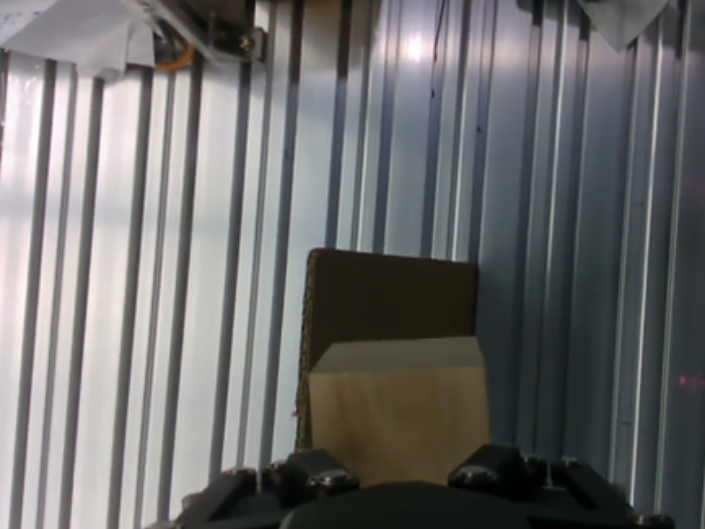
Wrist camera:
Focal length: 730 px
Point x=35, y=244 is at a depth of 63.3 cm.
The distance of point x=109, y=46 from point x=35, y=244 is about 17.4 cm.
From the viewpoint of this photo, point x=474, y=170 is 60.6 cm away.
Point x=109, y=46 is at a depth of 60.0 cm.
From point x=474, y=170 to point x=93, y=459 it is 39.4 cm.
